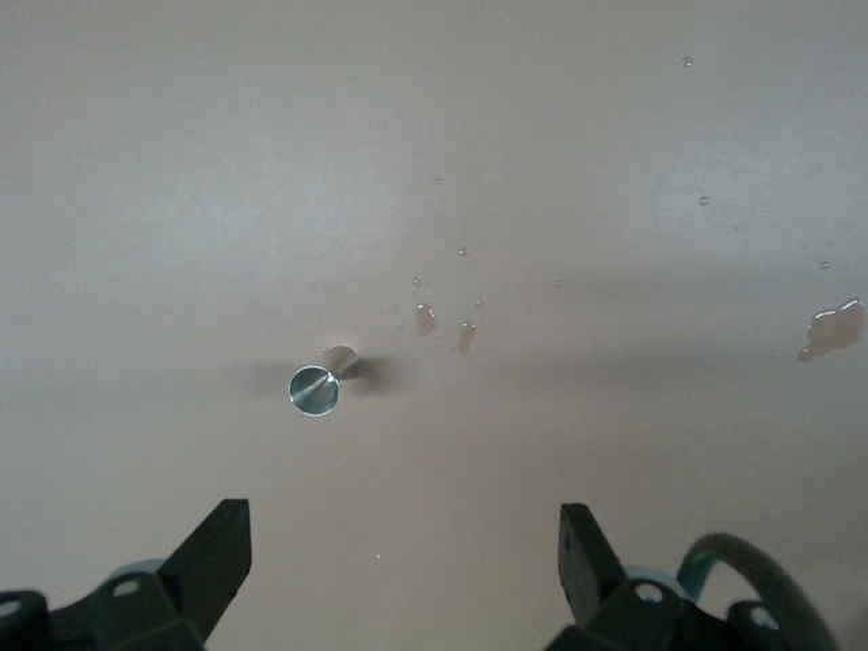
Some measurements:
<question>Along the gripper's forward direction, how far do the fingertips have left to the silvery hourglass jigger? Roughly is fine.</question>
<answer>337 mm.</answer>
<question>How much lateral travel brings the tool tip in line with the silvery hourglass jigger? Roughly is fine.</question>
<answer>108 mm to the left.</answer>
